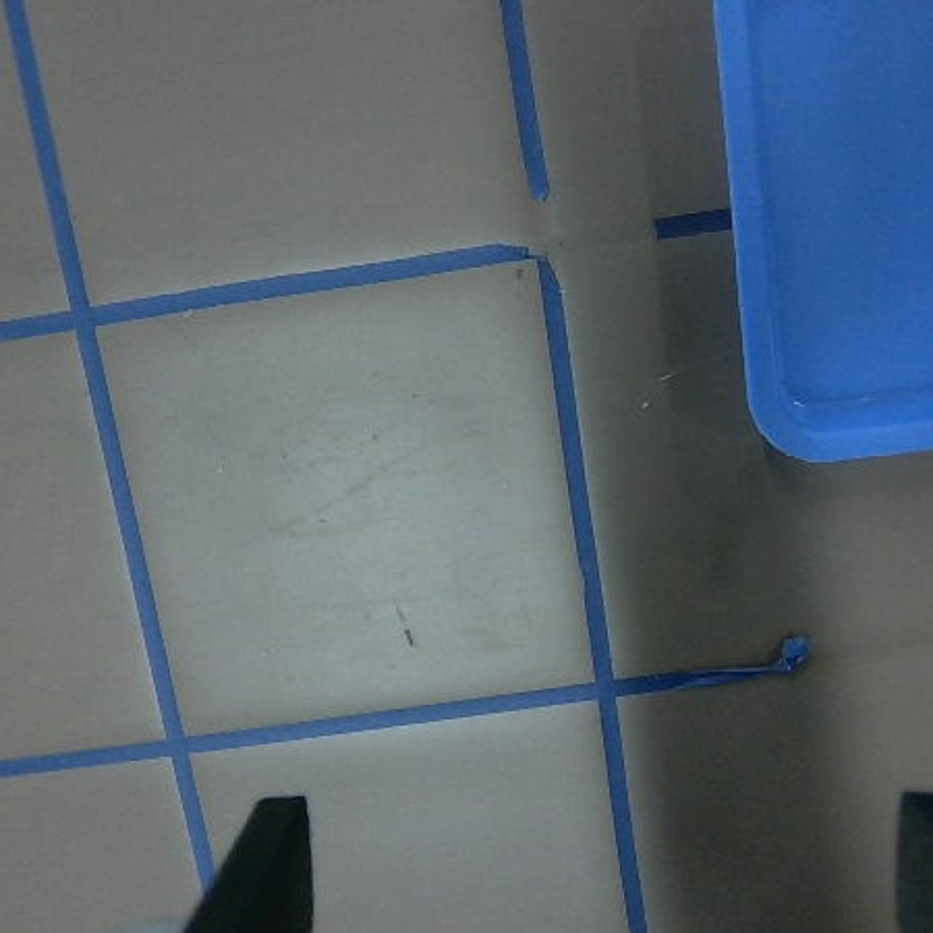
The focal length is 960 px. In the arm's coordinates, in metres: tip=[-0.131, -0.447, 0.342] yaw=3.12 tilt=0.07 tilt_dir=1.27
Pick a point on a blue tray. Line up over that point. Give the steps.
Blue tray: at (886, 81)
Going straight down, the gripper lands at: (571, 452)
Offset right in the image ≈ 0.153 m
Offset up in the image ≈ 0.183 m
Image right, in the arm's axes = (cos(yaw), sin(yaw)) = (cos(3.12), sin(3.12)) = (-1.000, 0.022)
Image up, in the arm's axes = (-sin(yaw), cos(yaw)) = (-0.022, -1.000)
Move = offset right × image right + offset up × image up = 0.153 × (-1.000, 0.022) + 0.183 × (-0.022, -1.000) = (-0.157, -0.180) m
Goal = tip + move = (-0.131, -0.447) + (-0.157, -0.180) = (-0.288, -0.627) m
Distance to move = √((-0.157)² + (-0.180)²) = 0.239 m
Lined up already (within 0.02 m)? 0.239 ≥ 0.02, so no
